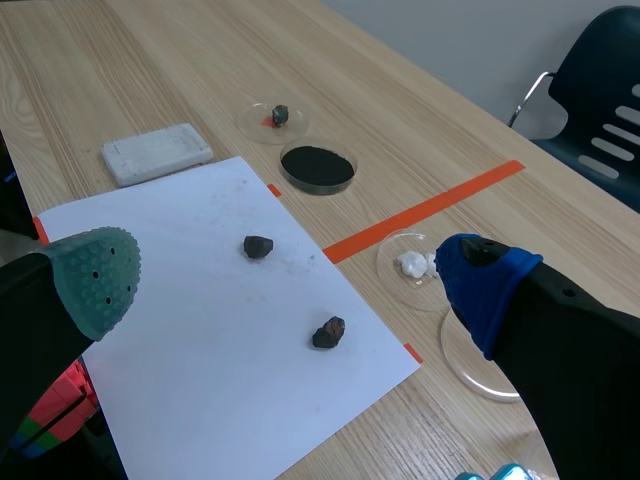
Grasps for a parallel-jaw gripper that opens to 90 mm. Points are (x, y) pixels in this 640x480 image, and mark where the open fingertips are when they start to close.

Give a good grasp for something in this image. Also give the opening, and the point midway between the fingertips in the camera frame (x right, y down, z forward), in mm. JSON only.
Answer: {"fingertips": [[264, 119], [295, 123]], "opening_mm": 39, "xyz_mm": [-59, -147, 493]}

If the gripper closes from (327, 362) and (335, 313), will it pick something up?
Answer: Yes

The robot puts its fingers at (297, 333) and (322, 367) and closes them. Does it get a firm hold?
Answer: No

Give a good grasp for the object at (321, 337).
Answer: [[313, 320], [346, 356]]

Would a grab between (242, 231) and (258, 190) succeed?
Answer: No

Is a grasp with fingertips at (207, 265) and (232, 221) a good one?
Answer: No

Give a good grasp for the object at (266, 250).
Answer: [[247, 275], [266, 230]]

